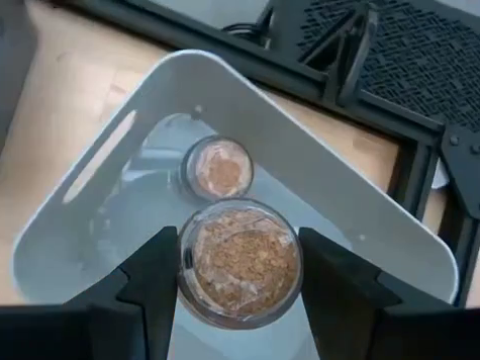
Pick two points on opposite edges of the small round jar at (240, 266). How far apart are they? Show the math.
True size ~ 3.3 cm
Edge pixels: (240, 198), (240, 329)
Size in pixels = 329 - 198 = 131 px
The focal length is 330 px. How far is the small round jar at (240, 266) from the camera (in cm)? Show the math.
Distance = focal length * true size / size in pixels = 330 * 3.3 / 131 = 8.3 cm
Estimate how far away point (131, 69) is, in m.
0.23
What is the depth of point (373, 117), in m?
0.24
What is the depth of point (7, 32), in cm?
21.2
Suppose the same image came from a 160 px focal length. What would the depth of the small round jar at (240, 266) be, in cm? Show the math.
Distance = focal length * true size / size in pixels = 160 * 3.3 / 131 = 4.0 cm
